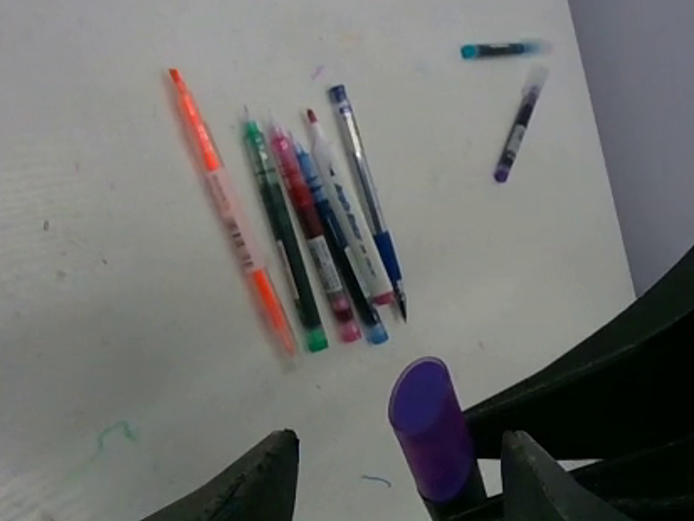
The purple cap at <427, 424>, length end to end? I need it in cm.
3.9 cm
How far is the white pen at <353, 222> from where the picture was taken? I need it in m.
0.358 m
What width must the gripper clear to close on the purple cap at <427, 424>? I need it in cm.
1.9 cm
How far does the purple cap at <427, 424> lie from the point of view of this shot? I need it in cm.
16.6 cm
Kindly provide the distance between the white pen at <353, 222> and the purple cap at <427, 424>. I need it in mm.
215 mm
